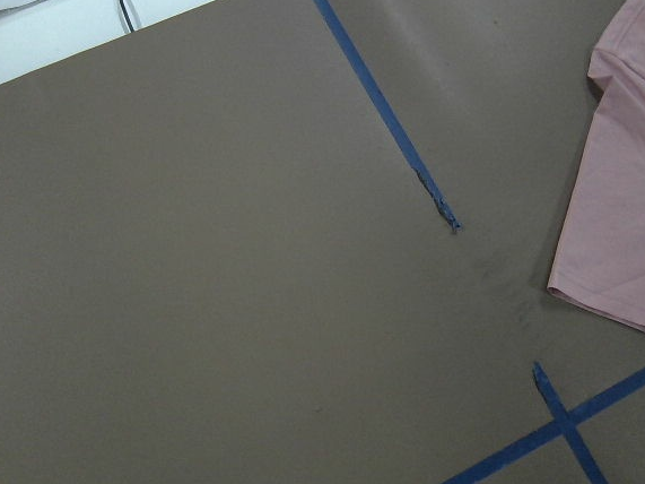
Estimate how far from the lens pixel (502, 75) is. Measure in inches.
16.6 inches
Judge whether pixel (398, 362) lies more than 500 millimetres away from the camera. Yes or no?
no
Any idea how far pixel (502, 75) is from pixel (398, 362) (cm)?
24.2 centimetres
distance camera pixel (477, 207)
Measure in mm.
391 millimetres
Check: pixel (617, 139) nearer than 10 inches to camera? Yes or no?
no
